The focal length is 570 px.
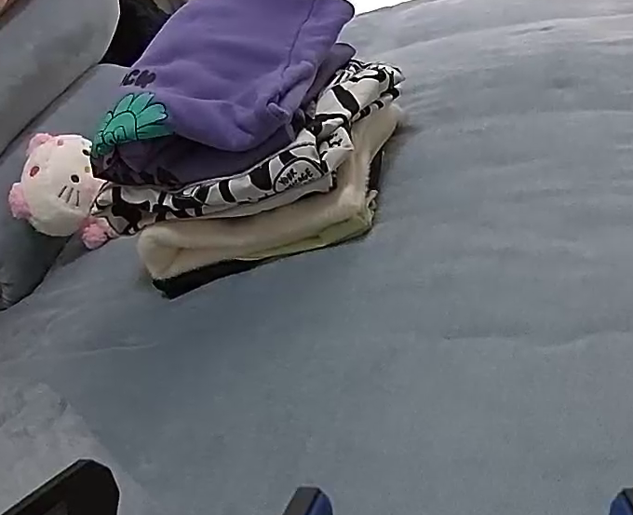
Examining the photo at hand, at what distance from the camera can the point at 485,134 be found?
63.4cm

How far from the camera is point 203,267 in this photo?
64.7 cm

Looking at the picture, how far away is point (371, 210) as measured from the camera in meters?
0.596

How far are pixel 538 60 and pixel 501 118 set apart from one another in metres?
0.163

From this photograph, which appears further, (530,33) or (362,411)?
(530,33)

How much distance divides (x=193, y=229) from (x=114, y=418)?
21.3 cm

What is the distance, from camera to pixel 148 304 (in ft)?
2.155

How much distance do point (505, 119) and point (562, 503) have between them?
1.611 feet

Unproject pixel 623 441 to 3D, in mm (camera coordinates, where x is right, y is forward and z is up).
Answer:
(172, 278, -104)

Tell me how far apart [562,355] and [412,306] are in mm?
136

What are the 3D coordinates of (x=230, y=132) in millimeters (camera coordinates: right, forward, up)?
(-85, 530, 118)

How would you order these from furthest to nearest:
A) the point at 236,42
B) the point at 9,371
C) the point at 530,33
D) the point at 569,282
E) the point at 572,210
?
the point at 530,33, the point at 9,371, the point at 236,42, the point at 572,210, the point at 569,282

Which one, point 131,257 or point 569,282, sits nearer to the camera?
point 569,282

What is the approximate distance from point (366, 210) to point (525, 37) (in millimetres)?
467

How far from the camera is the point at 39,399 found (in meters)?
0.609

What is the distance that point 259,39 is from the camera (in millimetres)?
602

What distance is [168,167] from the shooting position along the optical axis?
57.2 cm

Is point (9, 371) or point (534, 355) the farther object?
point (9, 371)

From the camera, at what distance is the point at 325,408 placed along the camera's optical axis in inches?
15.78

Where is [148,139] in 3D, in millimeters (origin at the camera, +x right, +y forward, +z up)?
(-172, 549, 120)

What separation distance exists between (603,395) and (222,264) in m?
0.440

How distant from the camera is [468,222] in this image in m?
0.511

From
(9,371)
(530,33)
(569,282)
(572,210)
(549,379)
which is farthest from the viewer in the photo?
(530,33)
